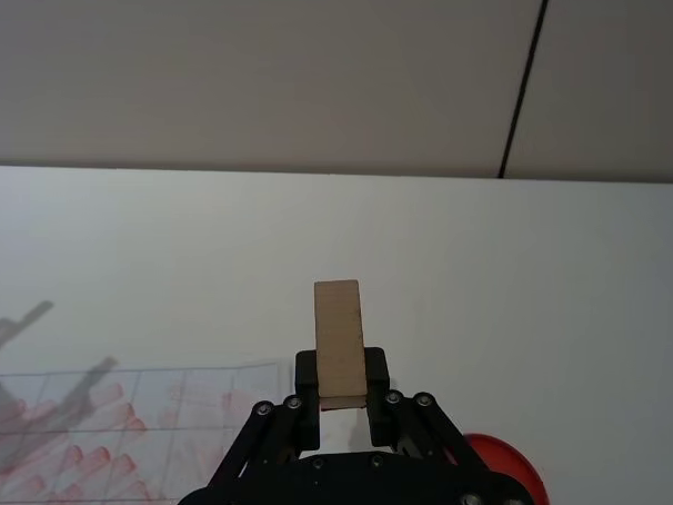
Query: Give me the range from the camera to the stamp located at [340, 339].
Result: about 165 mm
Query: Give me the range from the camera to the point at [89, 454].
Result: about 267 mm
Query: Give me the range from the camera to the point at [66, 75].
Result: about 363 mm
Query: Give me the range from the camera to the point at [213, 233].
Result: about 357 mm
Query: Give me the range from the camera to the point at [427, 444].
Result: about 129 mm
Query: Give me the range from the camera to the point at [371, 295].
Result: about 314 mm
